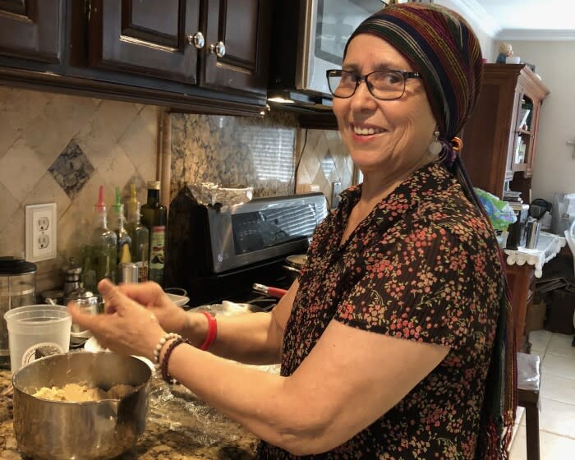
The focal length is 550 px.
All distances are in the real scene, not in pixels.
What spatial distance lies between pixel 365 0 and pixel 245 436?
1.52m

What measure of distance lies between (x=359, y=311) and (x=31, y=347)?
715 mm

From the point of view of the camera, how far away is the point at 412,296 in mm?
698

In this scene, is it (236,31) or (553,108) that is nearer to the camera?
(236,31)

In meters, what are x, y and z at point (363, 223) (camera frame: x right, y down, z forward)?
(0.12, -0.01, 0.84)

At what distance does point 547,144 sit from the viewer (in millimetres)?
5336

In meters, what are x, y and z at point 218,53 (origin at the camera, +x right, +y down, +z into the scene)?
(-0.16, -0.42, 1.30)

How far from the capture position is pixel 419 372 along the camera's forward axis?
71cm

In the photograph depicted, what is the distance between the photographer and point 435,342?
0.70 m

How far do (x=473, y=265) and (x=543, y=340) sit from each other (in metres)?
4.36

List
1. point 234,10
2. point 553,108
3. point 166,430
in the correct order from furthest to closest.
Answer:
point 553,108 → point 234,10 → point 166,430

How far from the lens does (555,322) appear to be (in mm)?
4742

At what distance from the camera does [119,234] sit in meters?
1.53

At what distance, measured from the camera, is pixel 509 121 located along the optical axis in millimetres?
3863

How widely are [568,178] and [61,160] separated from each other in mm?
5088

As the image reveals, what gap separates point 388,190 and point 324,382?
0.36m

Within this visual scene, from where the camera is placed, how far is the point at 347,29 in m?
1.83

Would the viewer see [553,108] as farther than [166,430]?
Yes

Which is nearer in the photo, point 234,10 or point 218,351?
point 218,351

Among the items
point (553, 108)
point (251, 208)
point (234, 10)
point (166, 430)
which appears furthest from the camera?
point (553, 108)

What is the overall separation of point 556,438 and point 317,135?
209 centimetres

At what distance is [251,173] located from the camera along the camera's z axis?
2.21 meters

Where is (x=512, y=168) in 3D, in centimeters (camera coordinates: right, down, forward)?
(170, -46, 417)
